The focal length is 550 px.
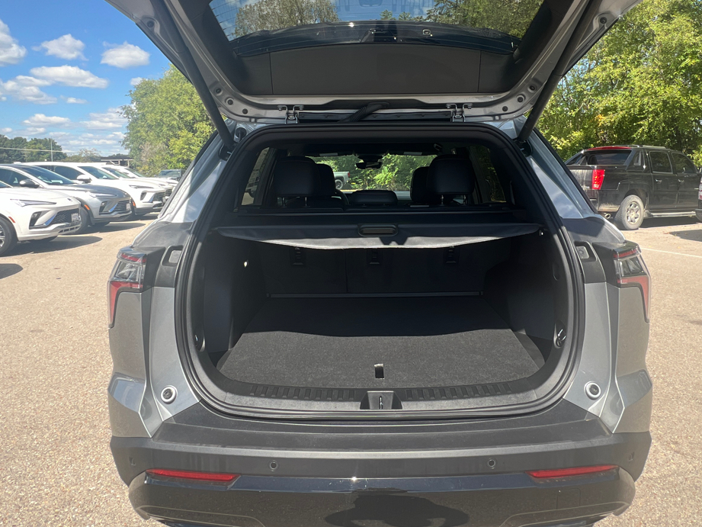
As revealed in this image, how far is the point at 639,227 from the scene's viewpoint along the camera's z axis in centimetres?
1252

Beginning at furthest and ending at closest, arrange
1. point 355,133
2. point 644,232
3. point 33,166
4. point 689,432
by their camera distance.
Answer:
point 33,166, point 644,232, point 689,432, point 355,133

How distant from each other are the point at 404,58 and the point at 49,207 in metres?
8.94

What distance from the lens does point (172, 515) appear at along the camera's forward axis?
179 cm

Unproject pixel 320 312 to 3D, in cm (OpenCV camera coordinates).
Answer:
(-17, 26, 317)

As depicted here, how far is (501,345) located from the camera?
102 inches

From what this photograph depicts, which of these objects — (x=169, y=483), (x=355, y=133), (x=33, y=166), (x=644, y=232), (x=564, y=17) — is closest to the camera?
(x=169, y=483)

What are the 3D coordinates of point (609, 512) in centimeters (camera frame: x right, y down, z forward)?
(79, 75, 177)

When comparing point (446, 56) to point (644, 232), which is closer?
point (446, 56)

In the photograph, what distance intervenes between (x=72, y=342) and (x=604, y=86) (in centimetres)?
1710

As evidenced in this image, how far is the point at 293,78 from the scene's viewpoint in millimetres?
2684

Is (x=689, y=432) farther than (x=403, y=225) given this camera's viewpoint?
Yes

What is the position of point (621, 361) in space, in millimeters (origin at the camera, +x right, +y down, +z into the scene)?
(903, 316, 1863)

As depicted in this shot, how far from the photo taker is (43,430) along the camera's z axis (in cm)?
326

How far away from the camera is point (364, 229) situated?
230 centimetres

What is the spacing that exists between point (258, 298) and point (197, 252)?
1.21 meters

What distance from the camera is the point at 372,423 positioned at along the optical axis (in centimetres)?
176

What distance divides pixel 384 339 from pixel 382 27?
146 centimetres

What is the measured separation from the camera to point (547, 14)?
225 centimetres

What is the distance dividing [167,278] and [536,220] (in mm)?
1564

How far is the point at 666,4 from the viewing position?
1655cm

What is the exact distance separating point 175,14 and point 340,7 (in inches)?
26.8

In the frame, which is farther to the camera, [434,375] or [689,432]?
[689,432]
